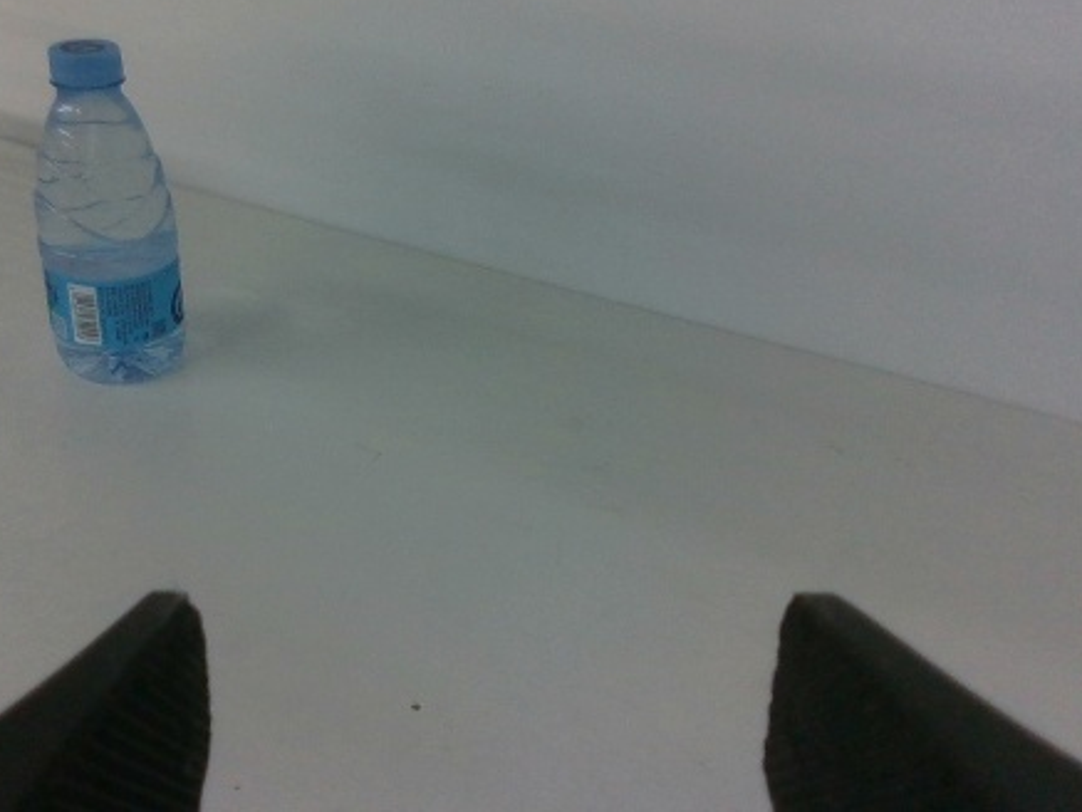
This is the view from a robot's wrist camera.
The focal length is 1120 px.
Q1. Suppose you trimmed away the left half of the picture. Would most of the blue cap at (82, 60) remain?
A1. no

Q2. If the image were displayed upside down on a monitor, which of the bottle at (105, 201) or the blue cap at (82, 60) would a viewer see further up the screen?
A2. the bottle

